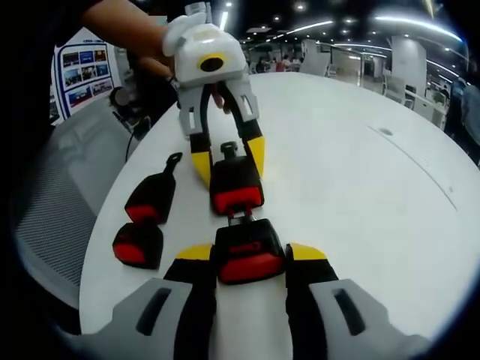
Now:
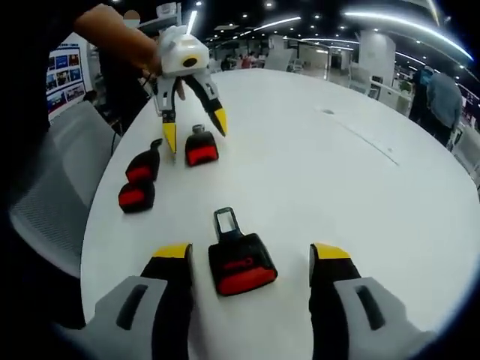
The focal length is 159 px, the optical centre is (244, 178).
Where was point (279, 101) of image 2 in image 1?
[326, 112]
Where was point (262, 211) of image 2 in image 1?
hidden
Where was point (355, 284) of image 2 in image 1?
on the gripper
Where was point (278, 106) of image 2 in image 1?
[327, 119]
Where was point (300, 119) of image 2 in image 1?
[356, 139]
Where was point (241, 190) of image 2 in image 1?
hidden
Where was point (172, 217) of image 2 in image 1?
hidden
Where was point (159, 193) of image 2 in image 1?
[168, 244]
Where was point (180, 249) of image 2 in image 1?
on the gripper
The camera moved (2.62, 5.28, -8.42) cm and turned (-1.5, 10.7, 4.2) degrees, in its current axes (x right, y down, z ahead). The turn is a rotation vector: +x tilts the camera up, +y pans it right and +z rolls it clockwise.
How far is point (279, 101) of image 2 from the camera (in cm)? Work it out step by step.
Same point in image 1: (326, 112)
Lens distortion: too large to triangulate
Estimated depth ≈ 51.2 cm
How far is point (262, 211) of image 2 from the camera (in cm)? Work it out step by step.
Same point in image 1: hidden, so can't triangulate
Estimated depth ≈ 18.5 cm
